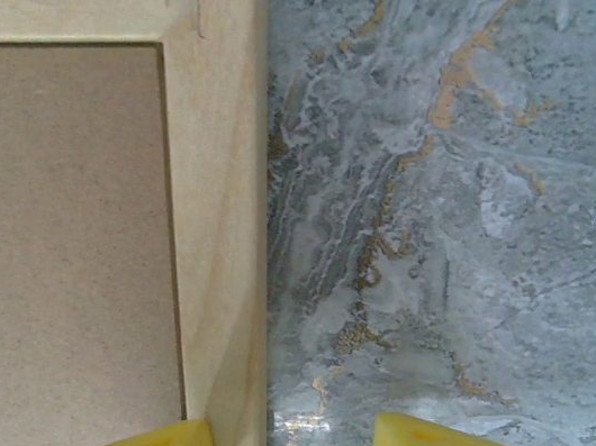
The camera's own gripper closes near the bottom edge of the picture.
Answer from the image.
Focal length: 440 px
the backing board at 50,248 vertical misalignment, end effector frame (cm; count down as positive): -3.7
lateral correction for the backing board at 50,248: left
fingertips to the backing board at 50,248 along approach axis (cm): 1.6
